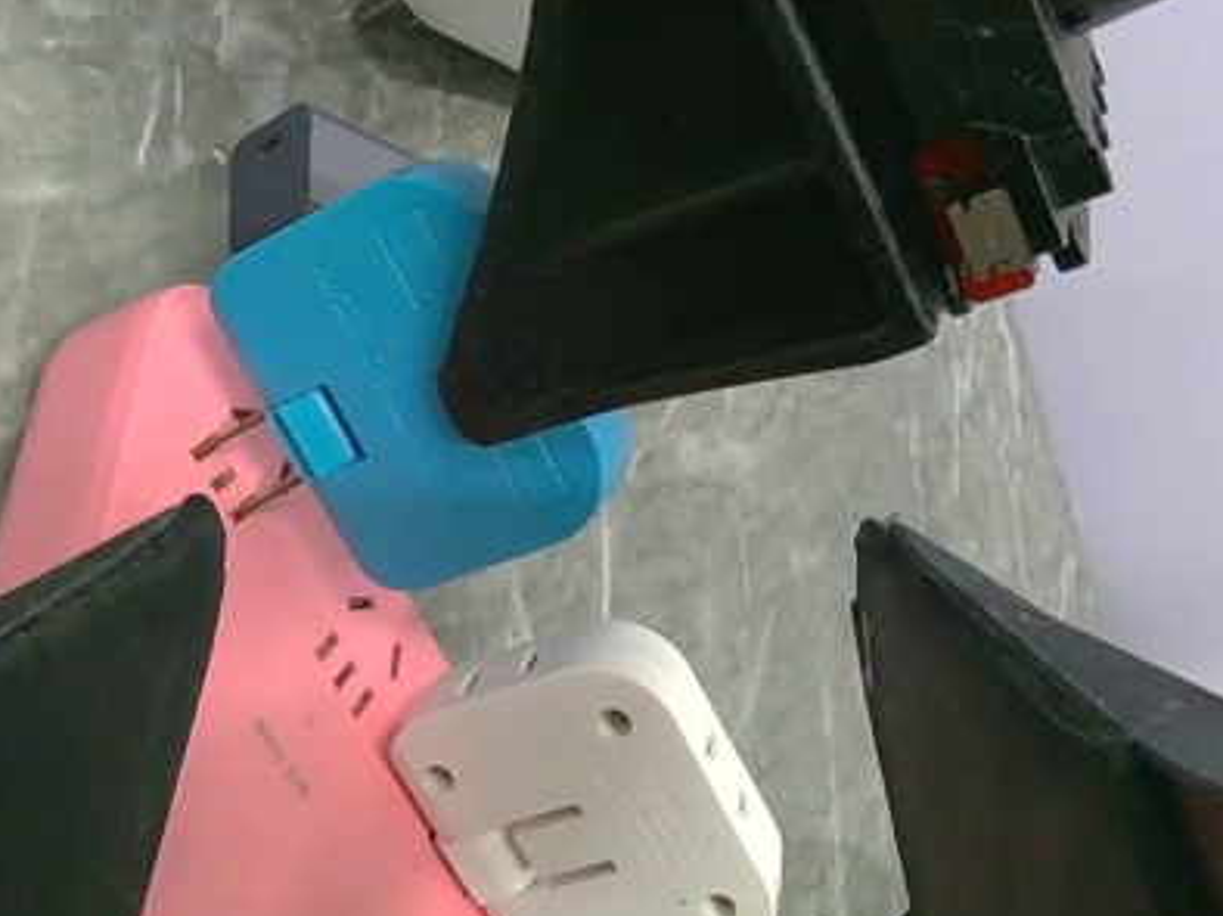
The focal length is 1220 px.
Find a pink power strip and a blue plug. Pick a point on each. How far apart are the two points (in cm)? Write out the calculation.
Pink power strip: pixel (308, 908), depth ≈ 19.1 cm
Blue plug: pixel (333, 312), depth ≈ 19.4 cm
Gap in the image plane ≈ 9.4 cm
Depth gap = 19.4 - 19.1 = 0.3 cm
Straight-line distance = sqrt(gap in the image plane^2 + depth gap^2) = sqrt(9.4^2 + 0.3^2) = 9.4 cm
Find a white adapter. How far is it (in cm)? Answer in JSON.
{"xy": [591, 799], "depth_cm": 20.5}
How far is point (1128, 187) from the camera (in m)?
0.730
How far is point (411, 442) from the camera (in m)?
0.197
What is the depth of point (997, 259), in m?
0.128
